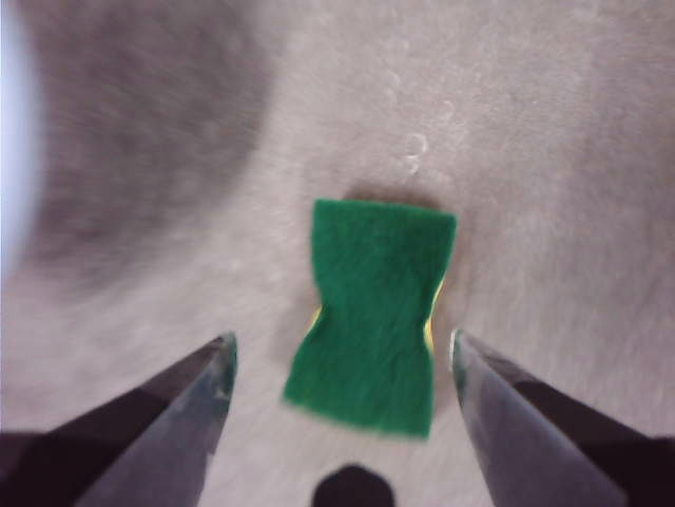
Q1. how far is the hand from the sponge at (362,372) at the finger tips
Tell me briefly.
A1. My estimate: 0.082 m.

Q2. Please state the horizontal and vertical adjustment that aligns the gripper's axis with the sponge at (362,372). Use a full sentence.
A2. It's 0.007 m to the right and 0.053 m down in the gripper's frame.

